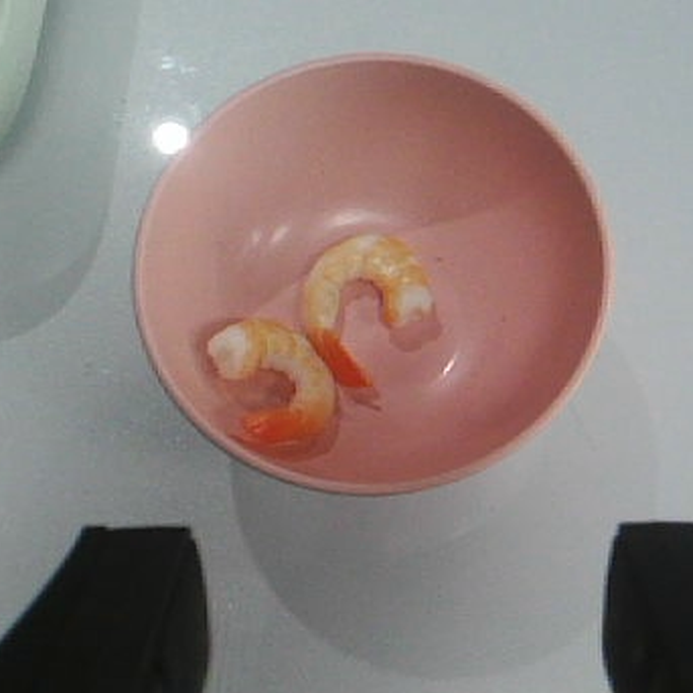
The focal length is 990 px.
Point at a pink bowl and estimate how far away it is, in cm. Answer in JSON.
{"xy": [363, 142], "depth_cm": 32.5}
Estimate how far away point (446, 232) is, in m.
0.33
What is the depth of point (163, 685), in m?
0.09
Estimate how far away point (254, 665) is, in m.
0.31
